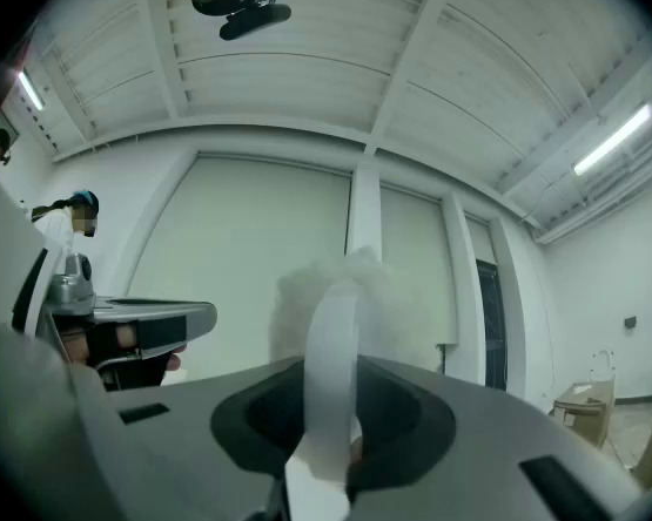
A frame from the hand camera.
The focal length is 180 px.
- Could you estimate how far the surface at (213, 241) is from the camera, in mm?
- 1142 mm.
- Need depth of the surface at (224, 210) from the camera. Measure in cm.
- 124.6 cm.
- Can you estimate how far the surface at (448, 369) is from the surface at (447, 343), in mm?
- 270 mm.
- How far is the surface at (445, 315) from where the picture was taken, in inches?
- 44.9 in.
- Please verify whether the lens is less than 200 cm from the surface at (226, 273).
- Yes.
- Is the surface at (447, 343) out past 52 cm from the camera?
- Yes.
